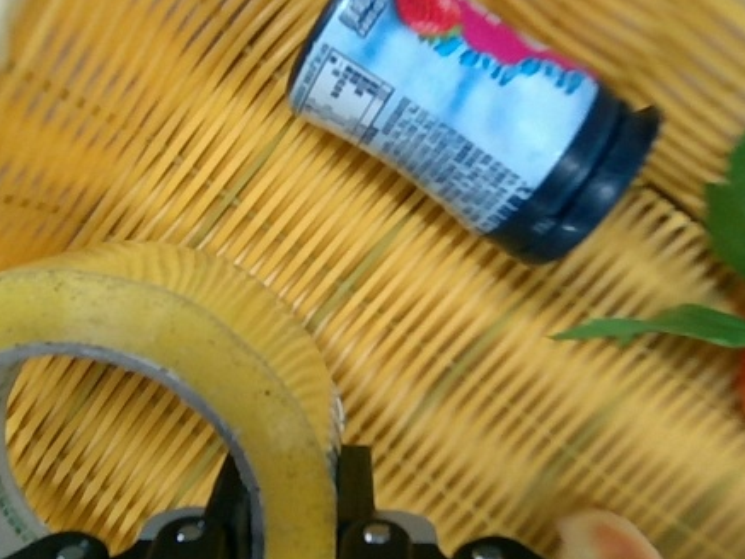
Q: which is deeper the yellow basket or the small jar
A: The yellow basket is further.
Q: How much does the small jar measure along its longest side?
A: Somewhere around 78 millimeters.
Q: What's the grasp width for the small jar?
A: Something like 42 millimeters.
